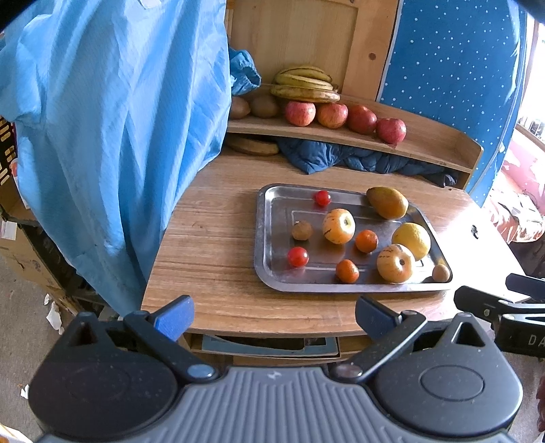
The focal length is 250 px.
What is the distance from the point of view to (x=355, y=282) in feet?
0.973

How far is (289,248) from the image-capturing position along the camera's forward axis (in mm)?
327

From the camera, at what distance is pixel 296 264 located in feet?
0.981

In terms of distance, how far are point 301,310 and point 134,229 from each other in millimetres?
270

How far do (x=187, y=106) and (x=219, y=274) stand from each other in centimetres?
22.5

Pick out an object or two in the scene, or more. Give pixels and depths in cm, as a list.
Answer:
- steel tray (265, 239): 32.9 cm

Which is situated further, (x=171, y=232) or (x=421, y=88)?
(x=421, y=88)

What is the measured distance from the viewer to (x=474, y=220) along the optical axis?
1.466 ft

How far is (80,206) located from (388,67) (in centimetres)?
66.3

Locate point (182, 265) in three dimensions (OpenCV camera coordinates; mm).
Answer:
(-109, 35, 286)

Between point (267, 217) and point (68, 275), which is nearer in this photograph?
point (267, 217)

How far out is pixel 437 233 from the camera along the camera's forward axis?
0.395m

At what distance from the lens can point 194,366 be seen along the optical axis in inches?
2.41

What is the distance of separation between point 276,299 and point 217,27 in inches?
19.14

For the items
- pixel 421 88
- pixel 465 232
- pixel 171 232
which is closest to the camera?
pixel 171 232

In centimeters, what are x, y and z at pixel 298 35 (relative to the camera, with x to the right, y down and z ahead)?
(5.3, -42.7, 41.1)

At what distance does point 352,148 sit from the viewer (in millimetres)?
484

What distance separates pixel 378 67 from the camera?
0.446 m
